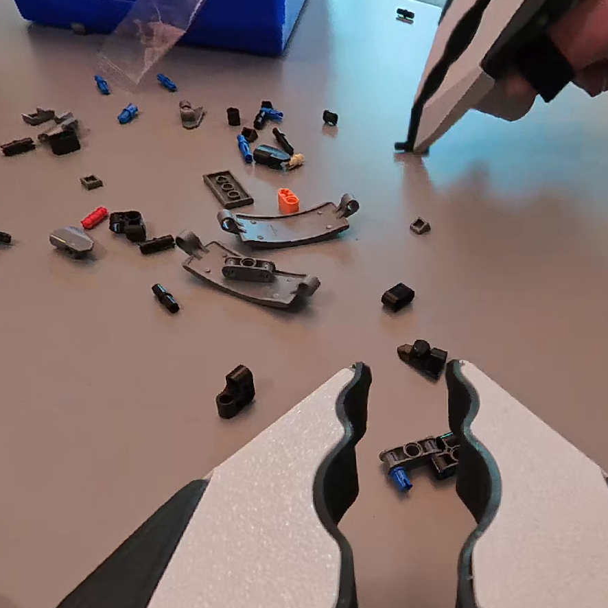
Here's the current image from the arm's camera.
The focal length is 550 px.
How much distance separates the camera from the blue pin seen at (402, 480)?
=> 18.7 cm
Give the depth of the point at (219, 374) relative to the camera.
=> 23.7 cm
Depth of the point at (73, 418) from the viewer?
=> 22.2 cm
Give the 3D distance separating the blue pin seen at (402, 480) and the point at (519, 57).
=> 26.1 cm
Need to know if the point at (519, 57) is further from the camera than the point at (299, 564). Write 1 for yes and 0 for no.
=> 1
